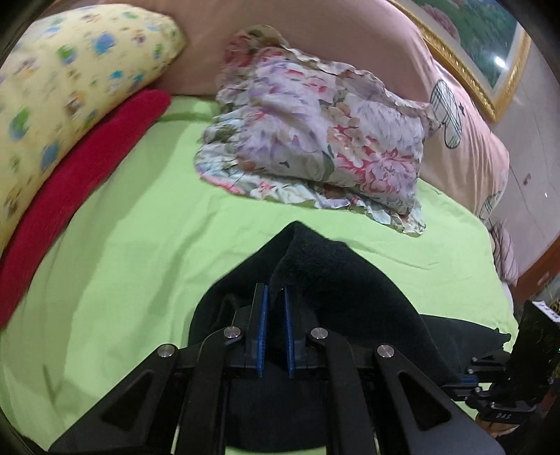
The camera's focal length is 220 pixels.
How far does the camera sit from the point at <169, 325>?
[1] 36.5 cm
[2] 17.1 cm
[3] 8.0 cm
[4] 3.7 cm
[2] 17.1 cm

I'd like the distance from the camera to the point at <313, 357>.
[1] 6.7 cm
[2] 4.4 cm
[1] 6.7 cm

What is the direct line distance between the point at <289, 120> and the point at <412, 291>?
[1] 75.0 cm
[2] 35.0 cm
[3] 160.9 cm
[2] 35.0 cm

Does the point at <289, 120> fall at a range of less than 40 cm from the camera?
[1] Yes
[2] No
[1] Yes

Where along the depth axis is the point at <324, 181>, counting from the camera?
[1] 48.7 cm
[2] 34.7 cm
[2] 34.7 cm

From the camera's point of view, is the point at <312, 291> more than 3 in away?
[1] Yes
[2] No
[1] Yes

